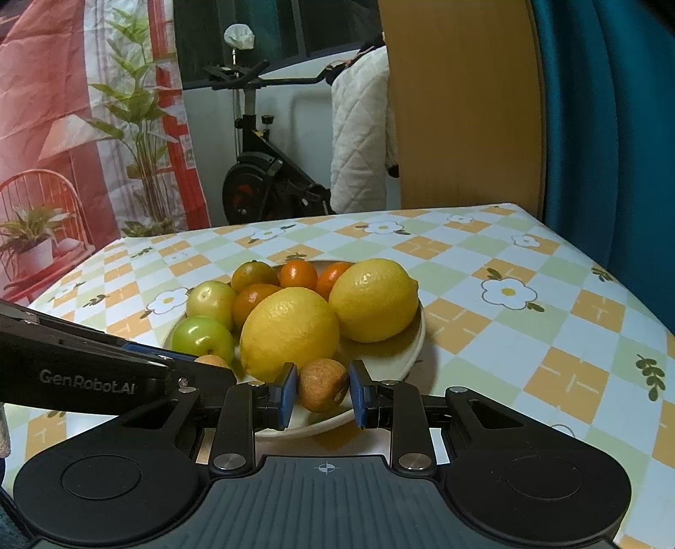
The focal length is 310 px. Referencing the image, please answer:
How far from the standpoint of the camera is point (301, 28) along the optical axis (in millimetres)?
1164

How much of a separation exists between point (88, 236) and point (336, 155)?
33.97 inches

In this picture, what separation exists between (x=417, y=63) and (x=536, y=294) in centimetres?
50.5

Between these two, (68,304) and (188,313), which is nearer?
(188,313)

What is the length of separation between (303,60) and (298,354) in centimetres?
162.4

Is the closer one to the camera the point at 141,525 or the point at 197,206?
the point at 141,525

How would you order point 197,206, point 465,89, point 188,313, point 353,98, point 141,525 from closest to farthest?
1. point 141,525
2. point 188,313
3. point 465,89
4. point 353,98
5. point 197,206

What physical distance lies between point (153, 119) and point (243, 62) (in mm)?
861

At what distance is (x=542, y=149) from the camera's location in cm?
42.6

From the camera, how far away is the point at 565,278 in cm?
25.9

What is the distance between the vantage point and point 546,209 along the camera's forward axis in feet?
1.544

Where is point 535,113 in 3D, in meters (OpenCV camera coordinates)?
(0.377, -0.326, 0.398)

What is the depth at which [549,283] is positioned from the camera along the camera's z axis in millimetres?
259

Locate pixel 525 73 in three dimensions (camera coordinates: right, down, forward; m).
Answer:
(0.355, -0.393, 0.366)

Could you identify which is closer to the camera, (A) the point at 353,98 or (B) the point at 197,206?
(A) the point at 353,98

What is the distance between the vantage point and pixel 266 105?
4.554 ft

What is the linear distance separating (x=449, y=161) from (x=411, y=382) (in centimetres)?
52.1

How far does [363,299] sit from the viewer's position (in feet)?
0.653

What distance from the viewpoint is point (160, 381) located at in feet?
0.319

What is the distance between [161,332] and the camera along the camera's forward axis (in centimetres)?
28.3

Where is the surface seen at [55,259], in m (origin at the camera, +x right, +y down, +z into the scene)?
(-0.892, -0.121, 0.755)

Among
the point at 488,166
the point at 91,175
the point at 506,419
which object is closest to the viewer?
the point at 506,419

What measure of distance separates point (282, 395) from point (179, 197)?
1.217 m
